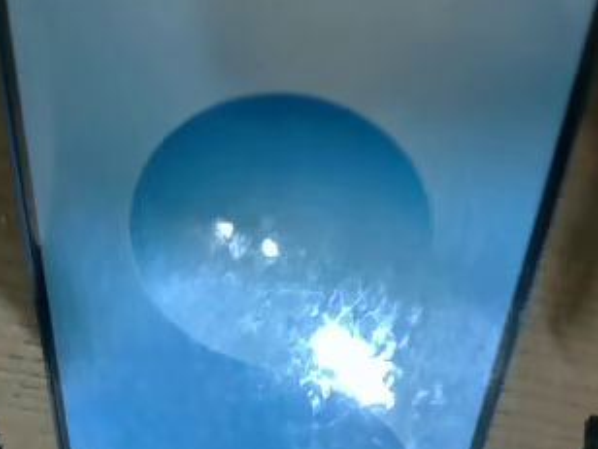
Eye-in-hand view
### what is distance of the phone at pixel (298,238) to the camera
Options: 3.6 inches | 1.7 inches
3.6 inches

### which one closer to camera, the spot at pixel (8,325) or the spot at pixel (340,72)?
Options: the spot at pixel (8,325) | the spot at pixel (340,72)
the spot at pixel (340,72)

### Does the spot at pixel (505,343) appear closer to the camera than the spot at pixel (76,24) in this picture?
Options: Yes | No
No

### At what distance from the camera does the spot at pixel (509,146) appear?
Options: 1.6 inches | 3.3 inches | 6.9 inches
3.3 inches

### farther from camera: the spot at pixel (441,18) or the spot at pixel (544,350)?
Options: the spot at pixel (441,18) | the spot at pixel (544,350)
the spot at pixel (544,350)

